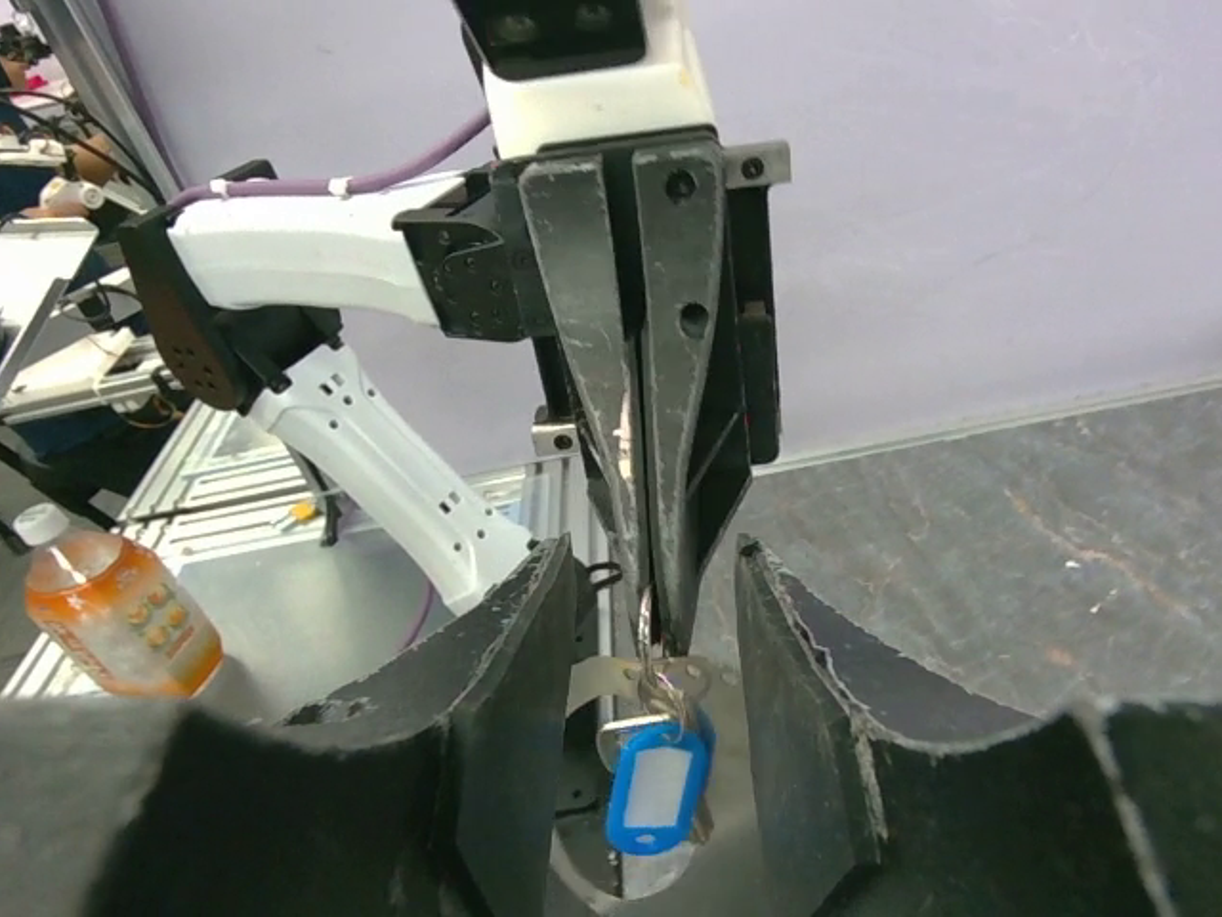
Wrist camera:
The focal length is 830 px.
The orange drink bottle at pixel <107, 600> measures 9 cm across.
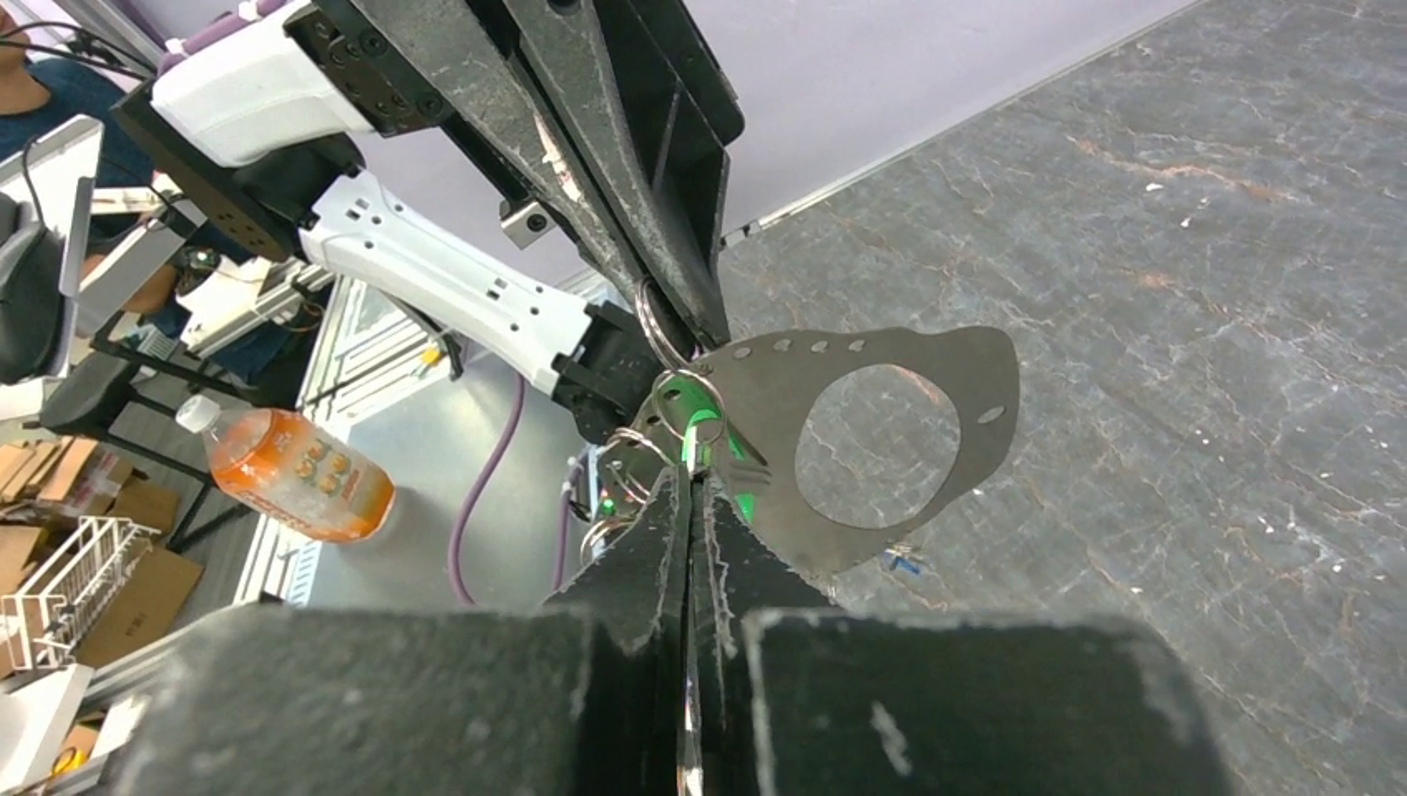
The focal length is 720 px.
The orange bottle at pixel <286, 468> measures 9 cm across.
